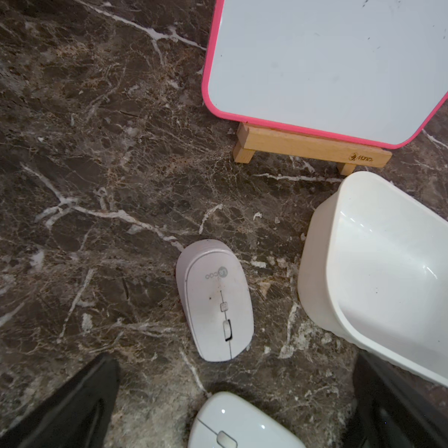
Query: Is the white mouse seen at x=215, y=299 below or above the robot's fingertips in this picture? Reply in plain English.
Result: The white mouse seen at x=215, y=299 appears above the robot's fingertips in the picture.
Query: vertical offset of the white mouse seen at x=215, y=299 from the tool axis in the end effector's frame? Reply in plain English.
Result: Go 2.3 in down.
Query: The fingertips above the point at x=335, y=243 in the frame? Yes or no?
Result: No.
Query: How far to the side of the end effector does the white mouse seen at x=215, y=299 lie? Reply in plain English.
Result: From here, 0.7 in to the left.
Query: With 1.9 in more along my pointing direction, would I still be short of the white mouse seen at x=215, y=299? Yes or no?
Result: yes
